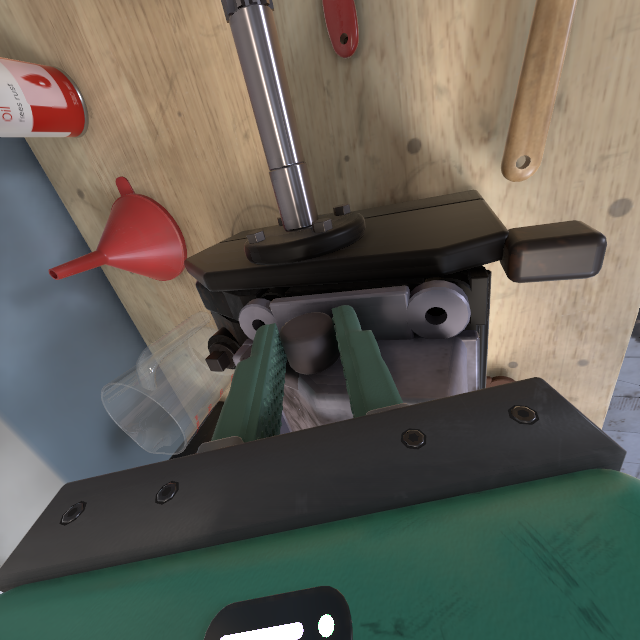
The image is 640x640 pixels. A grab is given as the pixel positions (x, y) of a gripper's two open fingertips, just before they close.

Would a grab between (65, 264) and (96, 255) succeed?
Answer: Yes

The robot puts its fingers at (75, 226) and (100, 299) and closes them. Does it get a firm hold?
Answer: Yes

